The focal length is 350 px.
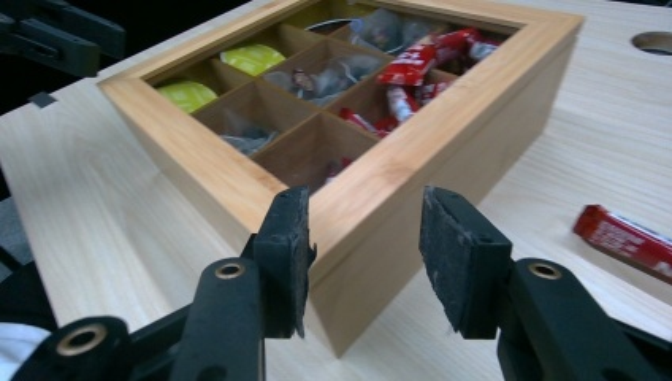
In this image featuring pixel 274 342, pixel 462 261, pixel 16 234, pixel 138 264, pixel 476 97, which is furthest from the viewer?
pixel 16 234

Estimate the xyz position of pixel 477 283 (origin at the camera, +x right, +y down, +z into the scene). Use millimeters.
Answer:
(28, 18, 68)

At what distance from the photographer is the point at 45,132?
15.24 inches

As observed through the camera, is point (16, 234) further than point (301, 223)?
Yes

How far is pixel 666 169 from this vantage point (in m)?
0.23

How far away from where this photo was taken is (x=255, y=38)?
0.965 ft

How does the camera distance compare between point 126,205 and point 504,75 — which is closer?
point 504,75

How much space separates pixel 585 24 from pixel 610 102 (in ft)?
0.48

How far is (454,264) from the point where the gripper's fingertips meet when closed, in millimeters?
43

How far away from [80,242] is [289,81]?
20.2 cm

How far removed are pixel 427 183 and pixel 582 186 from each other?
14.5 centimetres

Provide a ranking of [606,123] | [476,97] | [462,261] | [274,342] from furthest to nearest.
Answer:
[606,123], [274,342], [476,97], [462,261]

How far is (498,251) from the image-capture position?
66 mm

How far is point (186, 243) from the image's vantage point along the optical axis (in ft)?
0.80

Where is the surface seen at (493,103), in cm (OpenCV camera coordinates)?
(7.7, -4.2, 16.6)

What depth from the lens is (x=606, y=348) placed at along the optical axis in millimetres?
47

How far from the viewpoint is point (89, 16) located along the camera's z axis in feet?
0.82

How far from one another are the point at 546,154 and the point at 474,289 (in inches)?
8.93

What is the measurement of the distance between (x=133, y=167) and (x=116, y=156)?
0.114 feet

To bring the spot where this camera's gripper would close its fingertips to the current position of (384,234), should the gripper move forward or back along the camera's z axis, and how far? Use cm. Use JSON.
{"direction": "forward", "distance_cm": 3.3}

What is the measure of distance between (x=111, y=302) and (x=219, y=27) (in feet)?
0.73

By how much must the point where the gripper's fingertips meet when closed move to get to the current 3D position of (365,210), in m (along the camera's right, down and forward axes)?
(0.002, -0.001, 0.016)

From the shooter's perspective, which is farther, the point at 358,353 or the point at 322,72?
the point at 322,72

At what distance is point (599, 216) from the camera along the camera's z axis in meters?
0.18

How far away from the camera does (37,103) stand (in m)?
0.44

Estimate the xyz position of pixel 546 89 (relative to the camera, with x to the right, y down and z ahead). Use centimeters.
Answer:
(13.6, -6.5, 21.9)

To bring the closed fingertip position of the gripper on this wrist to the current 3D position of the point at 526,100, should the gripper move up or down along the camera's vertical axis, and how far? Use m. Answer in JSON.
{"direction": "up", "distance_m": 0.062}
